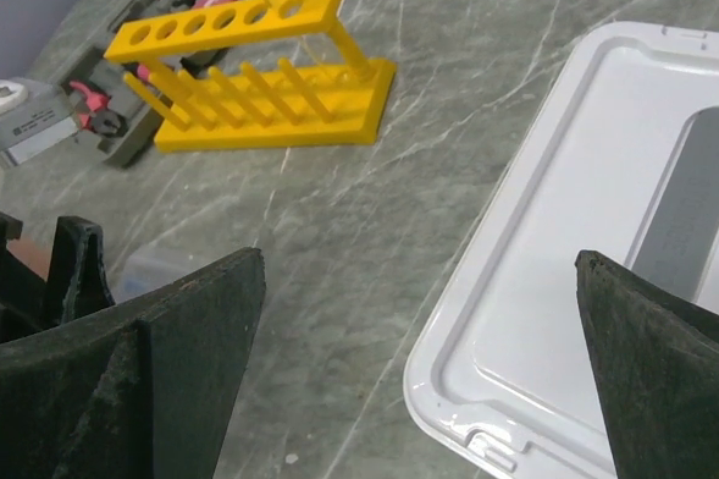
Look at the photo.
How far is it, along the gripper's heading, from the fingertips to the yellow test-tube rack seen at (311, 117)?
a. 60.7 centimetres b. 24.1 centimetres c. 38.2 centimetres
b

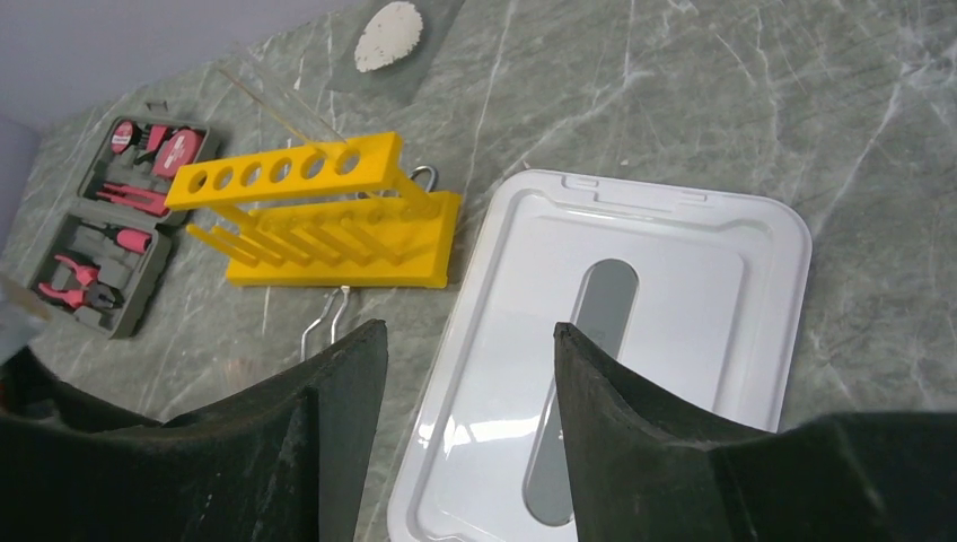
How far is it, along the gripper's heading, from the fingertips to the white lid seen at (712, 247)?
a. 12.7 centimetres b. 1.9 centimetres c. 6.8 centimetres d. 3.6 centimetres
a

